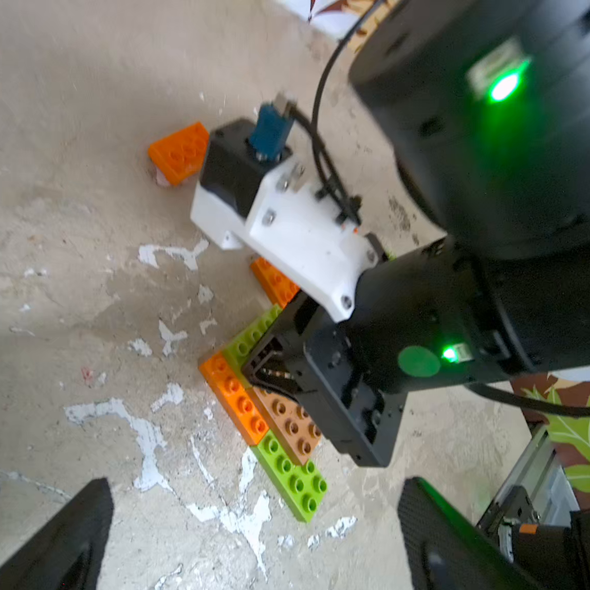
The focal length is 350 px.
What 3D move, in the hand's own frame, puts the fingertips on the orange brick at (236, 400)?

Left: 17 millimeters; down: 75 millimeters; forward: 122 millimeters

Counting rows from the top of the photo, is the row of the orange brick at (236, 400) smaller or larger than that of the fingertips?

Smaller

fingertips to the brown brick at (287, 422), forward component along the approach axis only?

Approximately 120 millimeters

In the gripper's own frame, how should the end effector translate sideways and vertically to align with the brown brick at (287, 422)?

Right: 19 millimeters; down: 92 millimeters

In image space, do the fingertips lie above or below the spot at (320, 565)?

Above

